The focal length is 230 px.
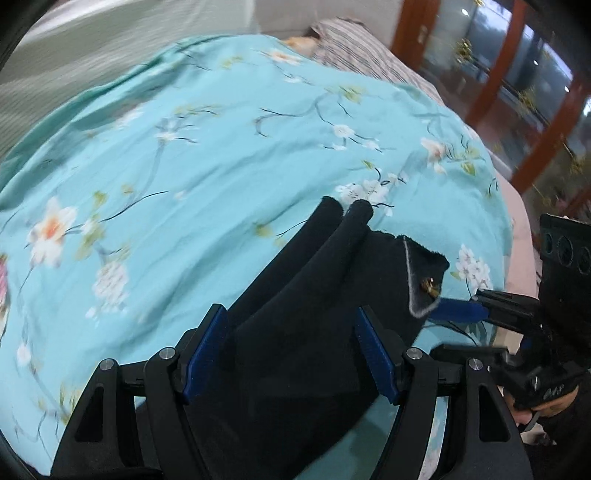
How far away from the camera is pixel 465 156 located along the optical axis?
0.249 meters

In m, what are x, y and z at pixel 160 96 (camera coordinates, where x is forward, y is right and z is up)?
(0.291, -0.232, 0.274)

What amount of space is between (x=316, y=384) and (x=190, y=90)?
1.419 ft

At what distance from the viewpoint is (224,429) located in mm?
99

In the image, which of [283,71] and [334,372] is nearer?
[334,372]

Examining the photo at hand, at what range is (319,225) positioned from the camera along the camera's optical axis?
0.545ft

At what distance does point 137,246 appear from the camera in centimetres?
17.3

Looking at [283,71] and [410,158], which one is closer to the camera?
[410,158]

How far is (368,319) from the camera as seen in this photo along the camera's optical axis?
3.87 inches

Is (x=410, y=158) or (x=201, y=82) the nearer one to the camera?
(x=410, y=158)

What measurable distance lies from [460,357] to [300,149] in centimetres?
24.1

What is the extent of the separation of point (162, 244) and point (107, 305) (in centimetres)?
7.9

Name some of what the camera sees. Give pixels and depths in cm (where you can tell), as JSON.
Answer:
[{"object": "turquoise floral bedspread", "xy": [185, 148], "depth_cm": 22.2}, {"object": "brass button", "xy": [429, 284], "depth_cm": 13.2}, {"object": "striped pillow", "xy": [351, 48]}]

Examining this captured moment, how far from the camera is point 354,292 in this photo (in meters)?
0.137

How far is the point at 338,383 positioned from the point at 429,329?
0.309 ft

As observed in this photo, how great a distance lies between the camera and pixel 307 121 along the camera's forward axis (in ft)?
0.855

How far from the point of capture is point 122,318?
5.57 inches

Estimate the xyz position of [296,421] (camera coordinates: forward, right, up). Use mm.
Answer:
(102, 3, -98)
